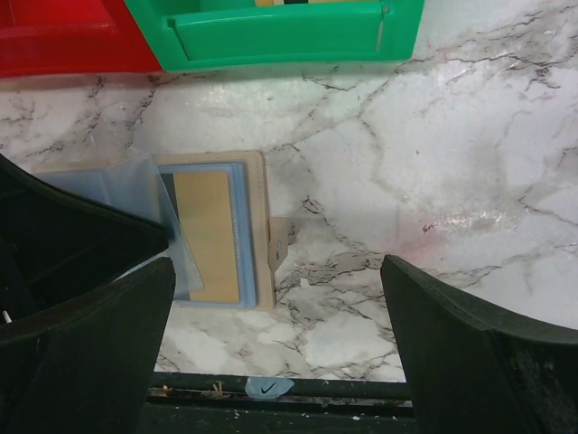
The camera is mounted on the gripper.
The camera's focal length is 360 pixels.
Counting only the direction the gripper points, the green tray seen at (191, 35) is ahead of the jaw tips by 0.083 metres.
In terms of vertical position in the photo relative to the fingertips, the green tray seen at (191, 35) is further up.
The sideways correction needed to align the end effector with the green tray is 0.038 metres to the left.
